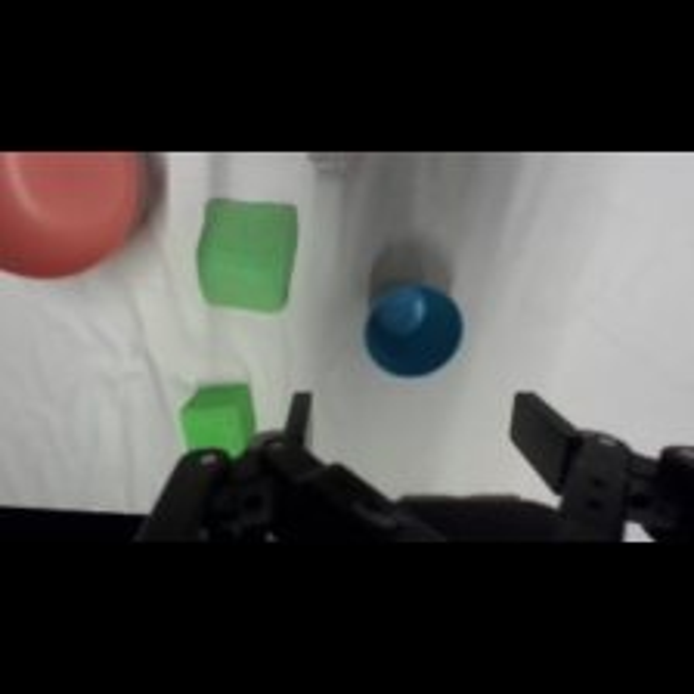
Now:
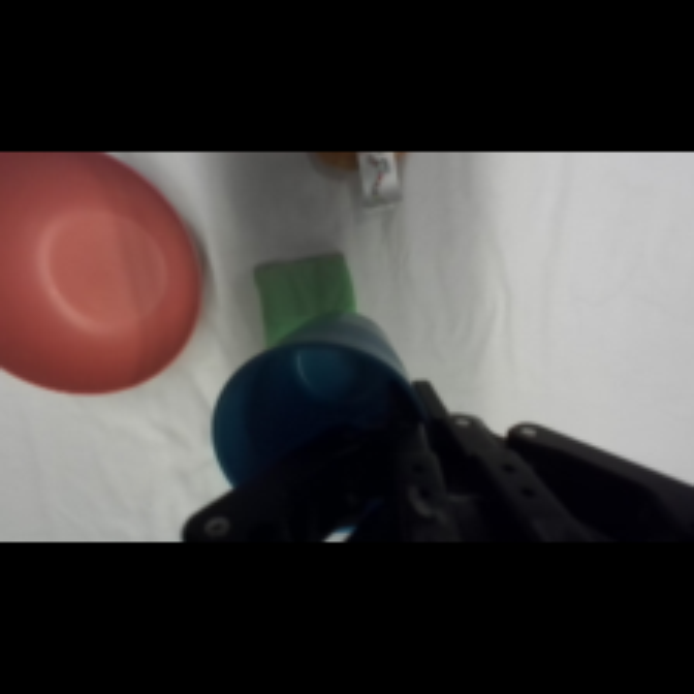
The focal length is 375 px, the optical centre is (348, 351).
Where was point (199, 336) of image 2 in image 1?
[145, 253]
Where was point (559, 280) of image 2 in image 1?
[510, 291]
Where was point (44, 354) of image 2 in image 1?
out of view
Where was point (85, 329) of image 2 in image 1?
[41, 219]
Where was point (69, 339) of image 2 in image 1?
[24, 224]
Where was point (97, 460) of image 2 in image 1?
[34, 344]
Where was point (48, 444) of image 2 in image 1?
out of view
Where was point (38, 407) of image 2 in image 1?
out of view
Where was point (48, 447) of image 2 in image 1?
out of view
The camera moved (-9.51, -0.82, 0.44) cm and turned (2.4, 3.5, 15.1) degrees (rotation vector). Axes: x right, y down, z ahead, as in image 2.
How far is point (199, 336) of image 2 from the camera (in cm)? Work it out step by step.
Same point in image 1: (145, 253)
Lens distortion: small
Corrected for the turn = (145, 253) rotated by (-2.4, -3.5, -15.1) degrees = (99, 327)
Shift in x = 99 - 199 = -100 px
Pixels from centre = 99 - 348 = -249 px
Depth = (focal length × move right - pixels from centre × move ahead) / shift = (375 × (-9.51) - (-249) × 0.44) / (-100) = (-3566.25 - (-109.56)) / (-100) = -3456.69 / (-100) = 34.6 cm
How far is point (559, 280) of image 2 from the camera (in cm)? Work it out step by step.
Same point in image 1: (510, 291)
Lens distortion: small
Corrected for the turn = (510, 291) rotated by (-2.4, -3.5, -15.1) degrees = (464, 272)
Shift in x = 464 - 559 = -95 px
Pixels from centre = 464 - 348 = 116 px
Depth = (focal length × move right - pixels from centre × move ahead) / shift = (375 × (-9.51) - 116 × 0.44) / (-95) = (-3566.25 - 51.04) / (-95) = -3617.29 / (-95) = 38.1 cm
